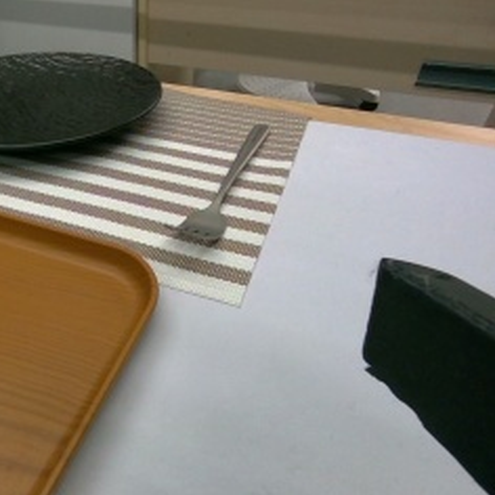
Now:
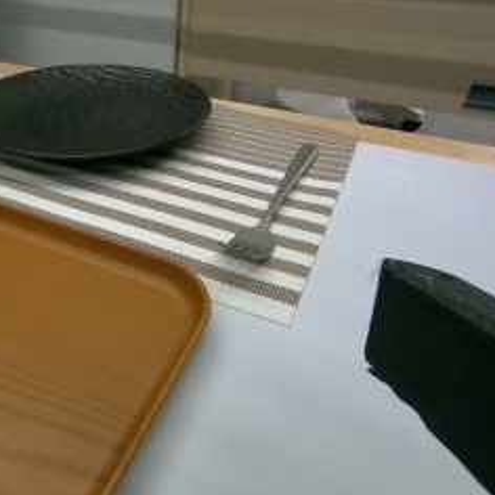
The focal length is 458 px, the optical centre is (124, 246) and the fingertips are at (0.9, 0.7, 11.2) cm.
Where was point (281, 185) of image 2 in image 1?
[232, 166]
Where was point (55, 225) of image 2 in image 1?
[2, 217]
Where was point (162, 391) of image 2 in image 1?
[107, 380]
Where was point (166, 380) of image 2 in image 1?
[112, 368]
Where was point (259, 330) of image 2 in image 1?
[208, 311]
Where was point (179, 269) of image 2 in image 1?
[128, 255]
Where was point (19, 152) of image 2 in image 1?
out of view
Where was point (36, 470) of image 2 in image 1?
out of view
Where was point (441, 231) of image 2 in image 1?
[389, 205]
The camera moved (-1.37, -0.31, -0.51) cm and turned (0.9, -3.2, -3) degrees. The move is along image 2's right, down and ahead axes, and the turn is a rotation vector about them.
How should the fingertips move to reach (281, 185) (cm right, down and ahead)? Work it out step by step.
Same point in image 1: (232, 166)
Lens distortion: small
With the camera's turn undone = (232, 166) rotated by (-0.9, 3.2, 3) degrees = (263, 179)
Parallax in x = 263 - 281 = -18 px
Pixels from centre = 263 - 124 = 139 px
Depth = (focal length × move right - pixels from centre × move ahead) / parallax = (458 × (-1.37) - 139 × (-0.51)) / (-18) = (-627.46 - (-70.89)) / (-18) = -556.57 / (-18) = 30.9 cm
Right of the camera = (x - centre x) × depth / focal length = (281 - 124) × 30.9 / 458 = 10.6 cm
Down from the camera = (y - centre y) × depth / focal length = (185 - 246) × 30.9 / 458 = -4.1 cm
Offset = (right, down, depth) - fingertips = (10.6, -4.1, 30.9) - (0.9, 0.7, 11.2) = (9.7, -4.8, 19.7) cm
Between the fingers? no
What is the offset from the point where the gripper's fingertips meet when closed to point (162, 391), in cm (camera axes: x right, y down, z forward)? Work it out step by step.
Same point in image 1: (107, 380)
Lens distortion: small
With the camera's turn undone = (107, 380) rotated by (-0.9, 3.2, 3) degrees = (125, 387)
Parallax in x = 125 - 162 = -37 px
Pixels from centre = 125 - 124 = 1 px
Depth = (focal length × move right - pixels from centre × move ahead) / parallax = (458 × (-1.37) - 1 × (-0.51)) / (-37) = (-627.46 - (-0.51)) / (-37) = -626.95 / (-37) = 16.9 cm
Right of the camera = (x - centre x) × depth / focal length = (162 - 124) × 16.9 / 458 = 1.4 cm
Down from the camera = (y - centre y) × depth / focal length = (391 - 246) × 16.9 / 458 = 5.4 cm
Offset = (right, down, depth) - fingertips = (1.4, 5.4, 16.9) - (0.9, 0.7, 11.2) = (0.5, 4.7, 5.7) cm
Between the fingers? no
